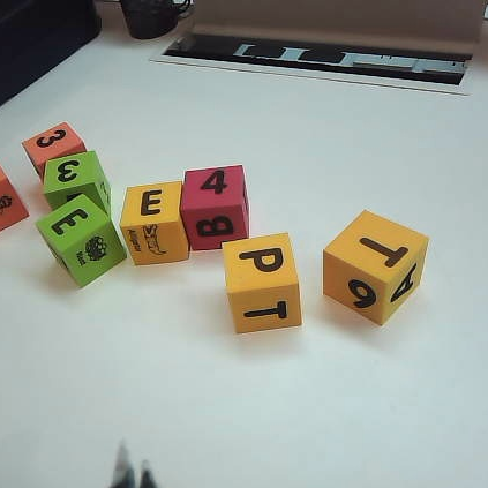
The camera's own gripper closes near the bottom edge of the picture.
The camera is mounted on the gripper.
Prompt: Check the distance from my fingertips to the green block near [79, 231]. [inches] Digits only.
Response: 14.2

